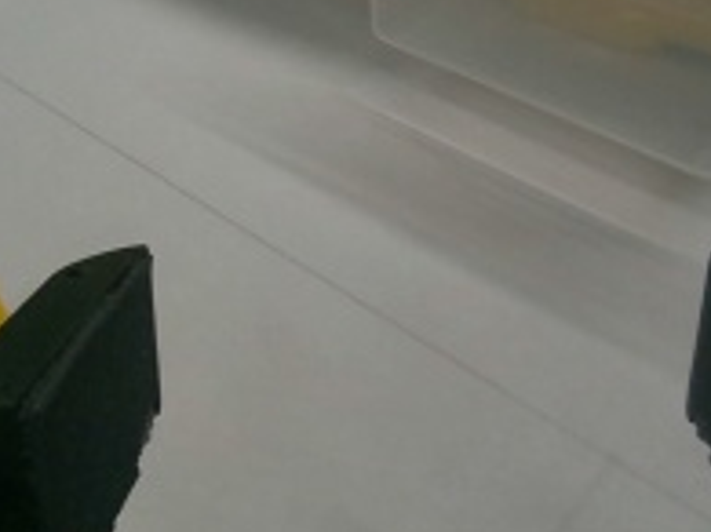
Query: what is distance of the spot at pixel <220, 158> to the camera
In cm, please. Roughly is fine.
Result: Approximately 25 cm.
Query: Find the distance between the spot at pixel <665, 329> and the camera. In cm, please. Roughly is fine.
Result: About 19 cm.
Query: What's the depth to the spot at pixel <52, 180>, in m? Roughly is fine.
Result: 0.25 m.
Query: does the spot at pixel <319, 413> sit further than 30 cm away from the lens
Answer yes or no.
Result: no
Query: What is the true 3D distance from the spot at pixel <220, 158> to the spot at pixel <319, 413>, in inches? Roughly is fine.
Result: About 4 in apart.
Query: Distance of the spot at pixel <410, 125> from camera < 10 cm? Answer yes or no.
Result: no
